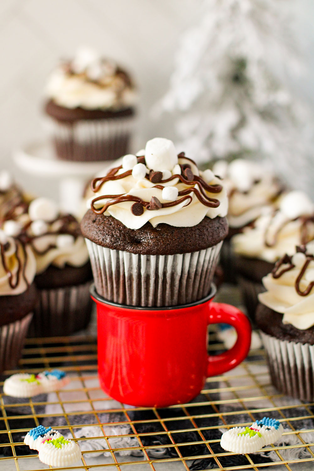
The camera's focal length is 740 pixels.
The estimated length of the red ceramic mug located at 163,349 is 8.0 cm.
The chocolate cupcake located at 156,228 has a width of 6.9 cm.
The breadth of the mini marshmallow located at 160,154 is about 1.7 cm.
